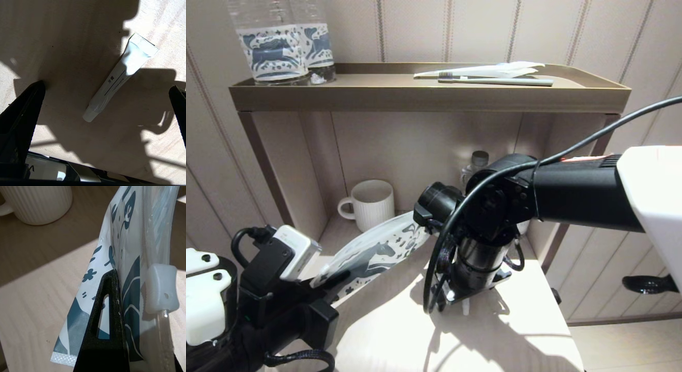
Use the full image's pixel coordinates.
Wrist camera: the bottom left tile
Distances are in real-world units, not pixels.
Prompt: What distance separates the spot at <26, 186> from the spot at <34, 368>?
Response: Around 20.4 centimeters.

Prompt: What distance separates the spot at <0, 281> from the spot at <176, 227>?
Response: Around 23.9 centimeters.

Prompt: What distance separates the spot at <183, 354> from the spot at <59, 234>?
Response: Around 21.3 centimeters.

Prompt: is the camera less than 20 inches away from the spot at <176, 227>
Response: Yes

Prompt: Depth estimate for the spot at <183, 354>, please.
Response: Approximately 20.0 centimeters.

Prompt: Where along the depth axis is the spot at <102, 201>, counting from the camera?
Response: Estimated at 30.9 centimeters.

